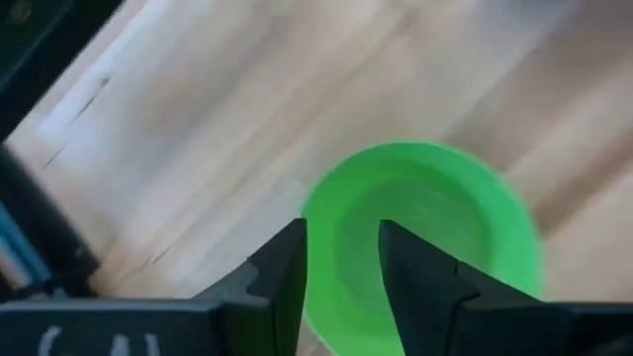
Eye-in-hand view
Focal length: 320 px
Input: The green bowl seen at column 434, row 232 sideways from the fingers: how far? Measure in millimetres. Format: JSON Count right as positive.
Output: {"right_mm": 68}
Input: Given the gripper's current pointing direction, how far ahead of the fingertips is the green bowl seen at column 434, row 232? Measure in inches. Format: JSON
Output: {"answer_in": 3.8}
